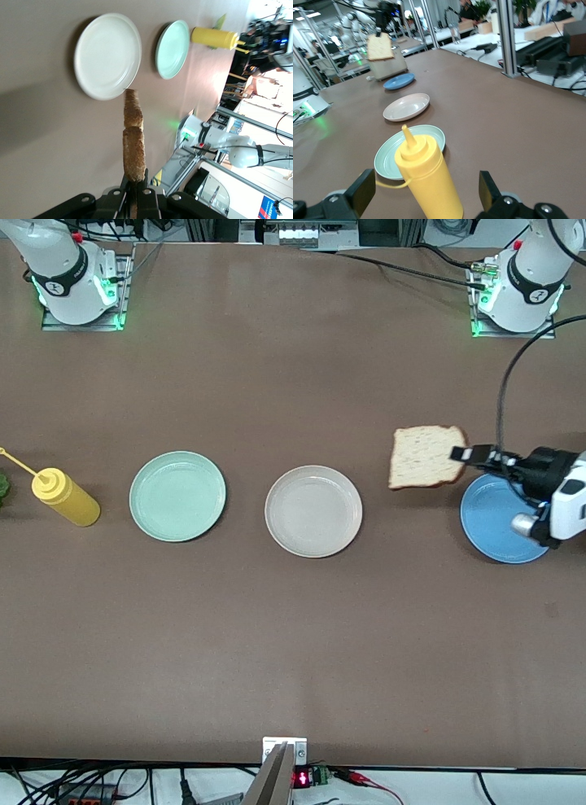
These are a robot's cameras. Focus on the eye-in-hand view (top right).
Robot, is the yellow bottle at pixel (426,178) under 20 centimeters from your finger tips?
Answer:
Yes.
